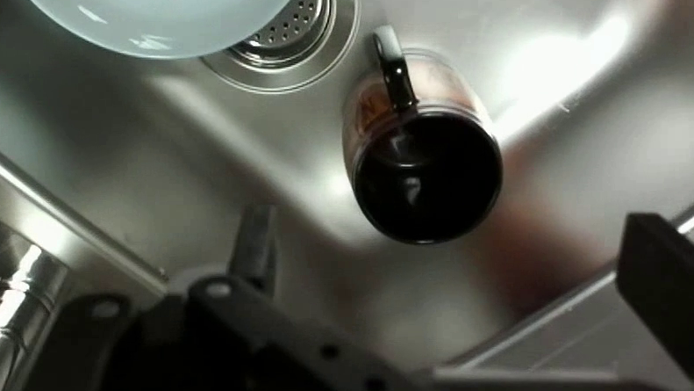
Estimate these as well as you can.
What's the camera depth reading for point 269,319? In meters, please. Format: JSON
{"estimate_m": 0.107}
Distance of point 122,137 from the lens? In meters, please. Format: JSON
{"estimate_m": 0.455}
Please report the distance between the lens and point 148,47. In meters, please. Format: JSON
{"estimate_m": 0.373}
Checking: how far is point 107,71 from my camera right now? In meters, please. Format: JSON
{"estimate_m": 0.433}
